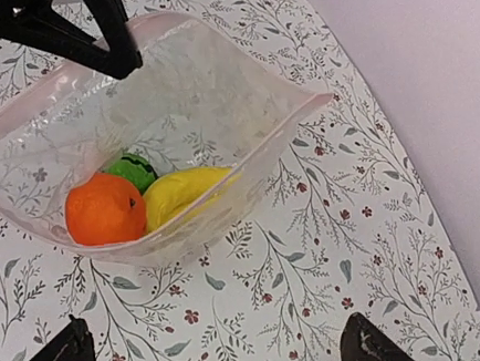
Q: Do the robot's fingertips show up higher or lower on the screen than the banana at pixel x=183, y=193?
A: lower
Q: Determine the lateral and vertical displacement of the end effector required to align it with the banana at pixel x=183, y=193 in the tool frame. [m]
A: 0.029 metres left, 0.117 metres down
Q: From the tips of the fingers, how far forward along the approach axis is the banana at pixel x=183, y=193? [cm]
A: 25.6 centimetres
